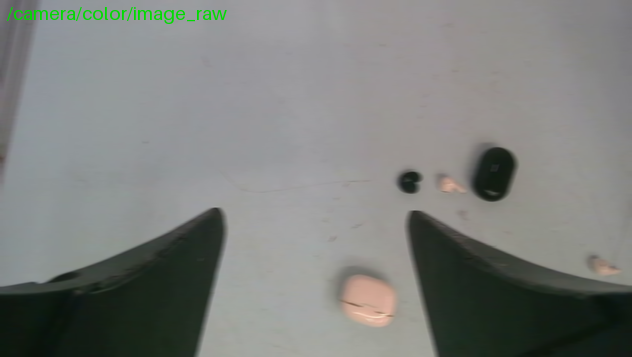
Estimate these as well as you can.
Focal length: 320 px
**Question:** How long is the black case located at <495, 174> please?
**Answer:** 2.5 in

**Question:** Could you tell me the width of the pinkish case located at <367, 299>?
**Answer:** 2.1 in

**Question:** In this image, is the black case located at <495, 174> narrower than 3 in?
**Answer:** yes

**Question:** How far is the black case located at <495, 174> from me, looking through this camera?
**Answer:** 14.0 in

